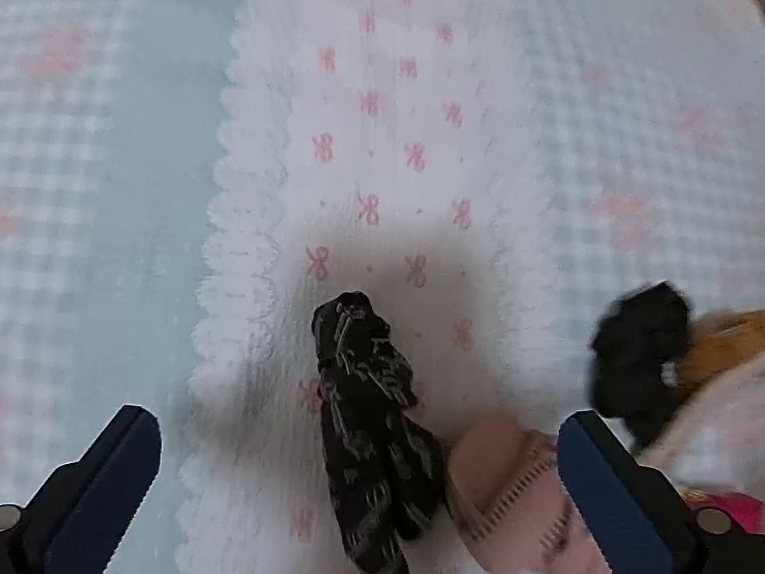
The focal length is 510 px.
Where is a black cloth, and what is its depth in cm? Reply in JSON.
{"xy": [385, 466], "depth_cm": 19.4}
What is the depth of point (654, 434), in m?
0.231
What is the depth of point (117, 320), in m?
0.226
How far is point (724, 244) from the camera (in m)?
0.286
